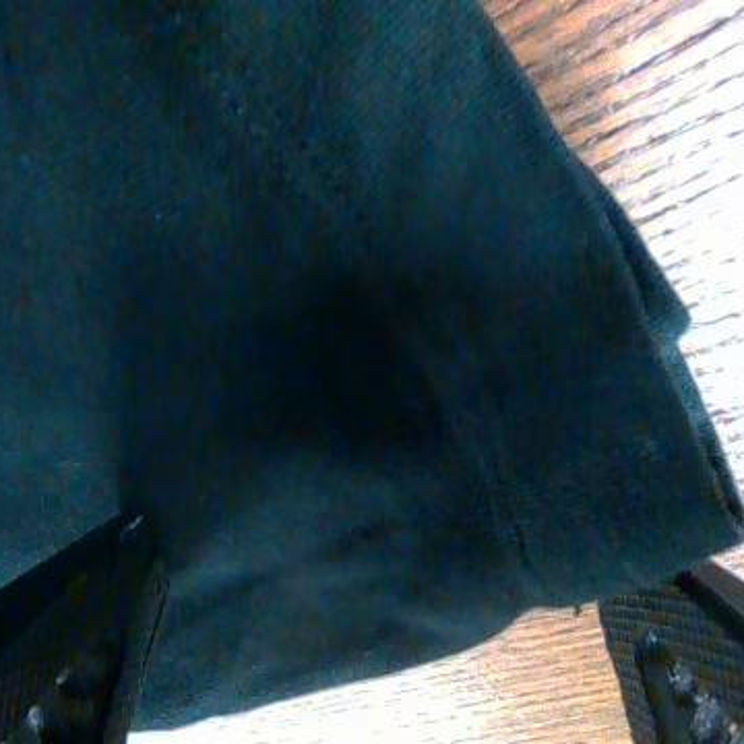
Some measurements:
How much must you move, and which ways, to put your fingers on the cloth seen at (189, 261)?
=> The fingertips need to go 0.021 meters to the left, 0.051 meters up and 0.000 meters back.
